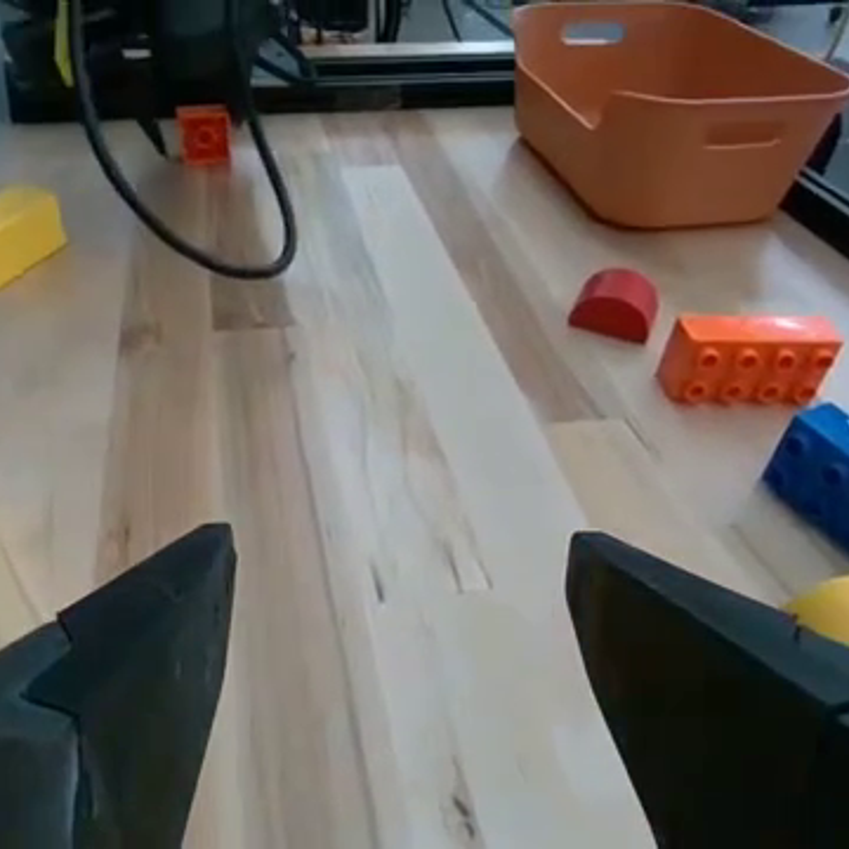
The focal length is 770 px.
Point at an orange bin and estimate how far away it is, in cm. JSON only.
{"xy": [673, 107], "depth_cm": 38.9}
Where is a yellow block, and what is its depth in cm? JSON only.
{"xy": [3, 234], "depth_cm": 38.0}
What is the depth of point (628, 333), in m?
0.364
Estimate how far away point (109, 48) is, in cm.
43.7
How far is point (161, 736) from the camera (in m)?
0.076
